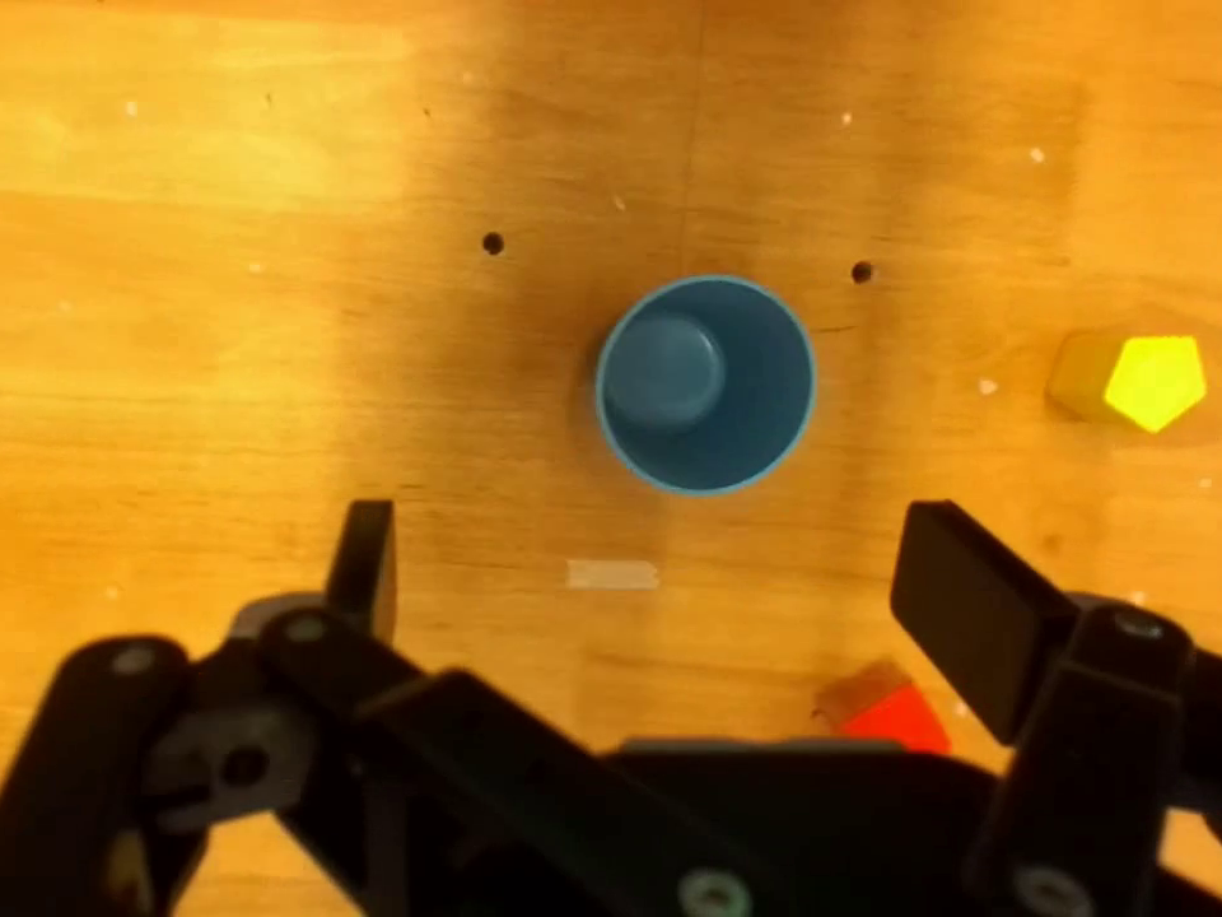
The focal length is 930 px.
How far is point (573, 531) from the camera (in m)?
0.424
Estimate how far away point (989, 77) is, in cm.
39.7
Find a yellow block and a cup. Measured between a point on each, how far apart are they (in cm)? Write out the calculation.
Yellow block: pixel (1125, 380), depth: about 38.0 cm
Cup: pixel (707, 367), depth: about 41.2 cm
Offset across the image: about 16.3 cm
Depth offset = 41.2 - 38.0 = 3.2 cm
Distance = sqrt(offset across the image^2 + depth offset^2) = sqrt(16.3^2 + 3.2^2) = 16.6 cm
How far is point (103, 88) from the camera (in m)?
0.402
